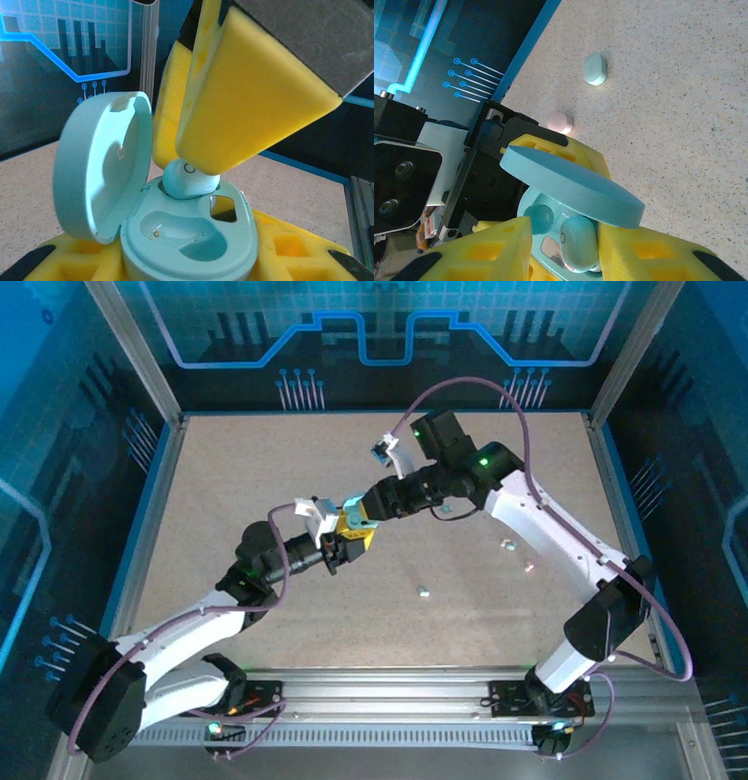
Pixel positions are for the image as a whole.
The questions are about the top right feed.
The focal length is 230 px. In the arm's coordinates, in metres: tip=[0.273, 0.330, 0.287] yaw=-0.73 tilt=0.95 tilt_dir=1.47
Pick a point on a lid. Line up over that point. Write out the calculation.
Lid: at (572, 184)
Spot straight below the gripper: (565, 227)
Offset right in the picture ≈ 0.017 m
Offset up in the picture ≈ 0.015 m
Picture right, in the arm's axes = (cos(yaw), sin(yaw)) = (cos(-0.73), sin(-0.73)) = (0.745, -0.667)
Picture up, in the arm's axes = (-sin(yaw), cos(yaw)) = (0.667, 0.745)
Move = offset right × picture right + offset up × picture up = 0.017 × (0.745, -0.667) + 0.015 × (0.667, 0.745) = (0.023, 0.000) m
Target = tip + move = (0.273, 0.330) + (0.023, 0.000) = (0.296, 0.330) m
Distance to move = √(0.023² + 0.000²) = 0.023 m
Lined up to begin with (within 0.02 m)? 0.023 ≥ 0.02, so no
